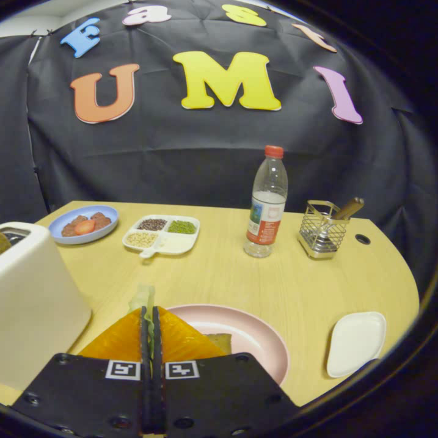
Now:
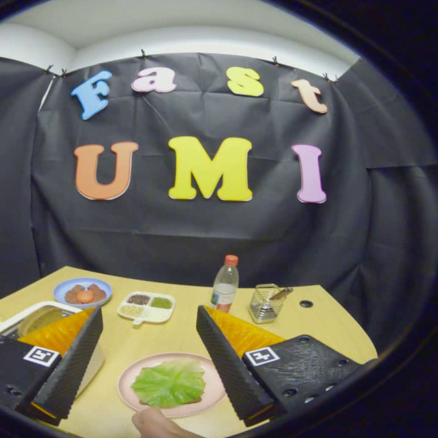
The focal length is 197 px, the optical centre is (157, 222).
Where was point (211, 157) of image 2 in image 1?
[225, 68]
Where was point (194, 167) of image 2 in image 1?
[207, 76]
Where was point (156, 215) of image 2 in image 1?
[169, 129]
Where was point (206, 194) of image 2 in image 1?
[227, 102]
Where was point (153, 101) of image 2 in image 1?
[148, 30]
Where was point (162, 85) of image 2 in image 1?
[155, 17]
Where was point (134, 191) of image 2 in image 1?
[141, 107]
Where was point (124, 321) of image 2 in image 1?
[130, 255]
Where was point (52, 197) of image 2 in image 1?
[52, 132]
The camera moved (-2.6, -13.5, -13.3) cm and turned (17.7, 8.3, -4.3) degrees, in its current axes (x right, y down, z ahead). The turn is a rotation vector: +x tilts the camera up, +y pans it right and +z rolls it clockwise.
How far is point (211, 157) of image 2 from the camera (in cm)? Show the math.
In image 1: (225, 68)
Lens distortion: too large to triangulate
Depth: about 78.1 cm
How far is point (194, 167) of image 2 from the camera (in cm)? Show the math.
In image 1: (207, 76)
Lens distortion: too large to triangulate
Depth: about 79.9 cm
